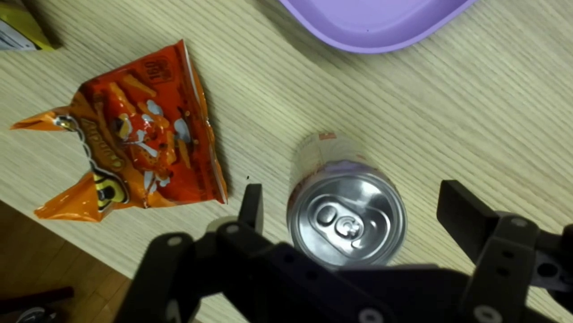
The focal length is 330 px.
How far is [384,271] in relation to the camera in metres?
0.097

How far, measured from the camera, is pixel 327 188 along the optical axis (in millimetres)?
154

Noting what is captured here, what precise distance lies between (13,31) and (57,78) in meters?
0.041

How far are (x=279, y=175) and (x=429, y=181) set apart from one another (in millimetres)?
116

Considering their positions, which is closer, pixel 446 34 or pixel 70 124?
pixel 70 124

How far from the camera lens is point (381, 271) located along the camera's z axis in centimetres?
9.7

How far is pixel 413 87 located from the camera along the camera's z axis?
0.777ft

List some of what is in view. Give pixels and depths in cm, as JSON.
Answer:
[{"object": "red-orange snack bag", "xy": [148, 139], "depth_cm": 20.7}]

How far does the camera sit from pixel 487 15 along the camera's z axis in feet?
0.733

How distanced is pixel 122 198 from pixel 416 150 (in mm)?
205

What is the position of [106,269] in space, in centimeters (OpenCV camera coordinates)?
(-62.1, 36.9, 112.3)

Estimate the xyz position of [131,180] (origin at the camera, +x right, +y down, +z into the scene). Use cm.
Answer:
(-9.7, 1.1, 20.3)

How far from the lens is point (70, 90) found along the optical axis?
0.248 metres

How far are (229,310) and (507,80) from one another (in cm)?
28.4

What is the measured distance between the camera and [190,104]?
0.222m

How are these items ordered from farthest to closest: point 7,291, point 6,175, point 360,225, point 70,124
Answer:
point 7,291, point 6,175, point 70,124, point 360,225

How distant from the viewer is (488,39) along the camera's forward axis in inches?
8.94

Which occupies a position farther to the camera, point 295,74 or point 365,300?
point 295,74
